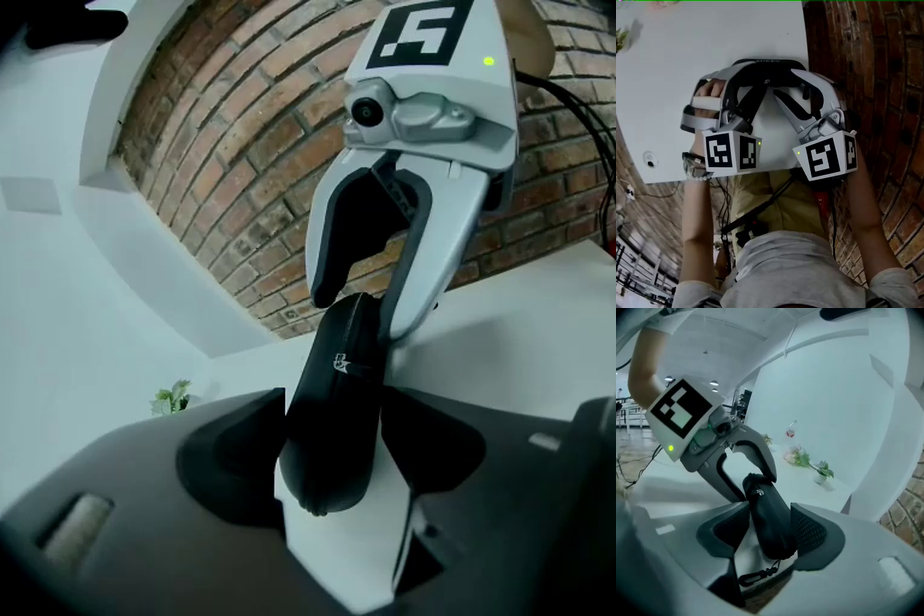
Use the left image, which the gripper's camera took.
When you look at this picture and think about how far things are from the camera, which would you say is nearer, the point at (197,319) or the point at (295,356)? Reply in plain English.
=> The nearer one is the point at (295,356).
When you look at this picture and think about how far things are from the camera, which would you say is nearer, the point at (231,154) or the point at (191,343)? Reply in plain English.
=> The nearer one is the point at (231,154).
When you look at this picture and think about how far things are from the camera, which would you say is nearer, the point at (433,377) or the point at (234,339)? Reply in plain English.
=> The nearer one is the point at (433,377).
Please tell me the depth of the point at (278,153) as seen from the camera. Reply in plain English.
=> 10.6 in.
How far is the point at (278,153) to the point at (191,343)? Reply in plain English.
=> Estimated: 20.0 in.
Any idea how far the point at (197,319) is from the point at (231,154)? Reply in plain English.
=> Looks like 17.0 in.
How far off is the point at (234,339) from the point at (295,356)? Reply in plain English.
=> Around 15.5 in, point to point.
